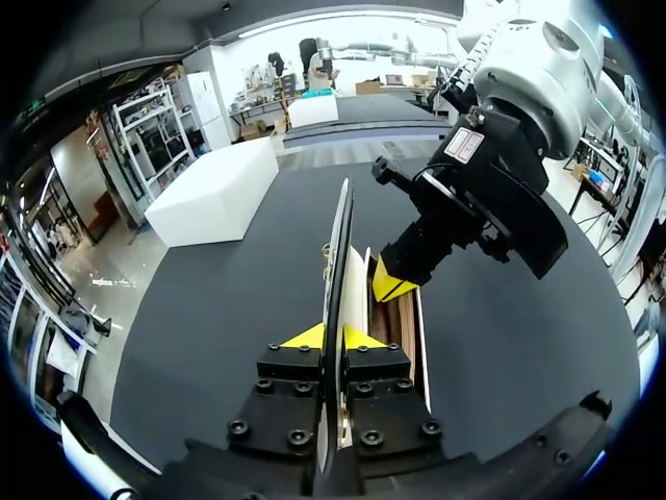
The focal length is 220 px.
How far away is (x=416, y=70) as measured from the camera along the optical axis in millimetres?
3390

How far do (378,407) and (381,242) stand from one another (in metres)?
0.41

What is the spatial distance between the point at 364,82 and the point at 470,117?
4.96 meters

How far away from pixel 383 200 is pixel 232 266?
0.41 metres

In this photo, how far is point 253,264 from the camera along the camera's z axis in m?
0.46

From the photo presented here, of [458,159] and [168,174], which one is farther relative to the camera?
[168,174]

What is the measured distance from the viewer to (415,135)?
1.08 m

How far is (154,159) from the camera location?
7.347 ft

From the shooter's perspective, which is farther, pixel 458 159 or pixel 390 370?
pixel 458 159

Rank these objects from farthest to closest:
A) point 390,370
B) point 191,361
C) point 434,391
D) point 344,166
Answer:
point 344,166, point 191,361, point 434,391, point 390,370

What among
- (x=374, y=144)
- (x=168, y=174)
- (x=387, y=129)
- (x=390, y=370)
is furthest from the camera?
(x=168, y=174)

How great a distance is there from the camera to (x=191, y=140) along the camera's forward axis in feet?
9.81

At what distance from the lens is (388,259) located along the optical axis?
0.18m

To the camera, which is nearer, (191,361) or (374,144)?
(191,361)

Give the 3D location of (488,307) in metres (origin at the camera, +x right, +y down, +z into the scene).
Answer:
(0.272, 0.103, 0.304)

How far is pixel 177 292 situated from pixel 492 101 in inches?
24.63

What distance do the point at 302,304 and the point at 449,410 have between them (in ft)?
0.97

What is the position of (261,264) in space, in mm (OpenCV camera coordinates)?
(-152, 33, 455)

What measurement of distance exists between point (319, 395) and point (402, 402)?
0.104ft

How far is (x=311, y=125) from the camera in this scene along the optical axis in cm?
127.5

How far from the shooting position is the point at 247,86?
376.8 centimetres

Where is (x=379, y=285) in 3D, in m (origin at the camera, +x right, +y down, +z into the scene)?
(0.043, 0.035, 0.200)

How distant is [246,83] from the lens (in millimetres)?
3707
